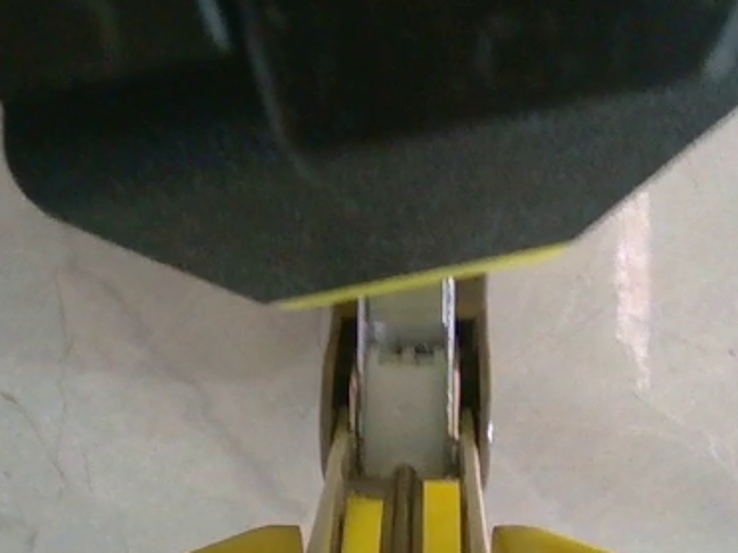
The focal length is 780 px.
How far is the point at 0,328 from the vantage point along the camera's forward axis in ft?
0.461

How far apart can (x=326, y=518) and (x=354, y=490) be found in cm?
1.2

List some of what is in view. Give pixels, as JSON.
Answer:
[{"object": "dark blurred mass", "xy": [364, 26]}]

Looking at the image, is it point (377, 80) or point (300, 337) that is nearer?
point (377, 80)

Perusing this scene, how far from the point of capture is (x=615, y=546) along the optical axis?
0.165 metres

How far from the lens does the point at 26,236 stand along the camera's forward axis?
13.7cm

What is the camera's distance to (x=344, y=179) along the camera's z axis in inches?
2.27

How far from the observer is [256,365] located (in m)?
0.147

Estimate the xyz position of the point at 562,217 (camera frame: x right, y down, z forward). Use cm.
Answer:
(1.9, -0.6, 7.6)

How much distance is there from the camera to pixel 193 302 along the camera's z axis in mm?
143

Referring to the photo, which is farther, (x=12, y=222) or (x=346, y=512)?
(x=12, y=222)

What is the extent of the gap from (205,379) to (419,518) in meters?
0.060

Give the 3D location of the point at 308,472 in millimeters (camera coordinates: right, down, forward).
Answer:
(-12, 38, 153)

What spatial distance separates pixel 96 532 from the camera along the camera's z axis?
0.151m

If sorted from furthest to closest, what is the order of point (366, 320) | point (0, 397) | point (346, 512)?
1. point (0, 397)
2. point (366, 320)
3. point (346, 512)

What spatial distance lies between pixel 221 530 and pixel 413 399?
0.059 meters

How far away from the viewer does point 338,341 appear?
0.125 metres

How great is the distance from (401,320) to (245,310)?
0.036 metres
